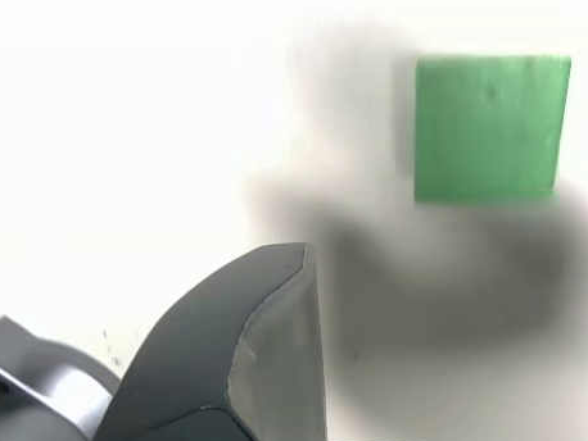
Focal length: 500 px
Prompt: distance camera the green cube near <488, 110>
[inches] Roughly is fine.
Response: 7

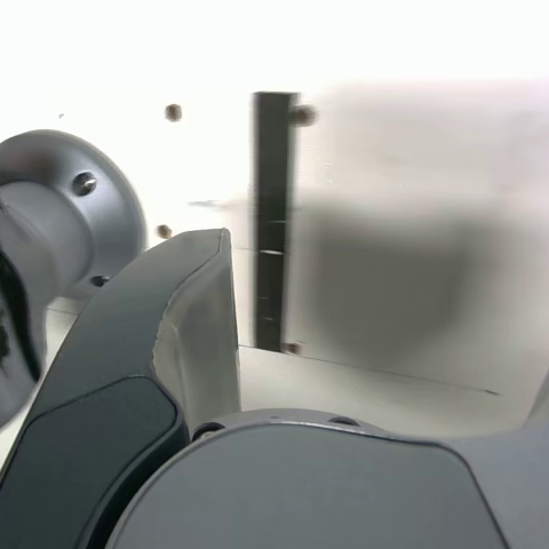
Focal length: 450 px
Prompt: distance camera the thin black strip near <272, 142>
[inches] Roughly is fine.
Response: 8

